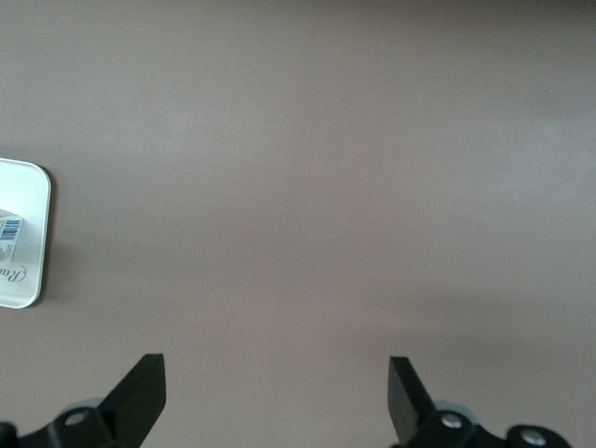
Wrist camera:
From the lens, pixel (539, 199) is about 540 mm away.
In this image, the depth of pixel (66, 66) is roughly 555 mm.
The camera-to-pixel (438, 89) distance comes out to 534 mm.
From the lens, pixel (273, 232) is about 561 mm away.
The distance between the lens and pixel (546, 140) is 533 mm.
